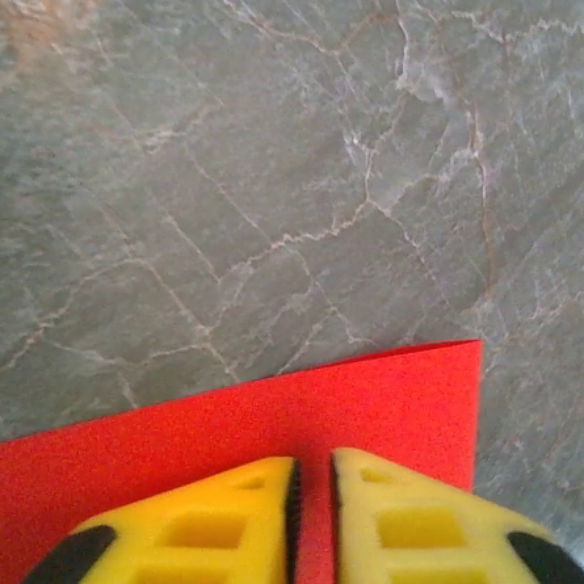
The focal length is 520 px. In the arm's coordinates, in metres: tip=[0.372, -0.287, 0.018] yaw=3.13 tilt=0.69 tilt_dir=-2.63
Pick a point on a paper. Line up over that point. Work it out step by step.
Paper: at (214, 423)
Spot straight below the gripper: (301, 475)
Error right in the image ≈ -0.017 m
Error up in the image ≈ 0.014 m
Image right, in the arm's axes = (cos(yaw), sin(yaw)) = (cos(3.13), sin(3.13)) = (-1.000, 0.012)
Image up, in the arm's axes = (-sin(yaw), cos(yaw)) = (-0.012, -1.000)
Move = error right * image right + error up * image up = -0.017 * (-1.000, 0.012) + 0.014 * (-0.012, -1.000) = (0.017, -0.014) m
Target = tip + move = (0.372, -0.287) + (0.017, -0.014) = (0.389, -0.301) m
Distance to move = sqrt(0.017^2 + (-0.014)^2) = 0.022 m
Lined up to begin with (within 0.02 m)? 0.022 >= 0.02, so no
